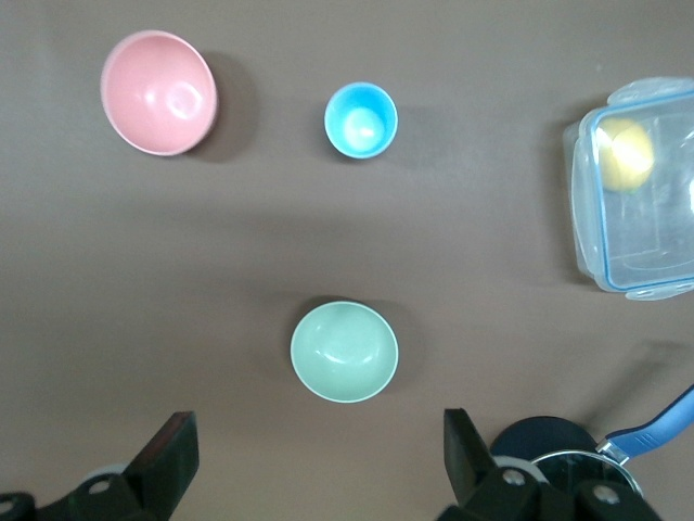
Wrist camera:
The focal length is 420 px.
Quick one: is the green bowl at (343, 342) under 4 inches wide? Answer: no
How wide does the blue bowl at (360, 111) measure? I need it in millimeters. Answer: 82 millimeters wide.
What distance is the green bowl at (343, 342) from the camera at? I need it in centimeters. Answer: That's 57.0 centimeters.
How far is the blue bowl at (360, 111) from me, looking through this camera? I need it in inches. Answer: 19.8 inches, roughly.
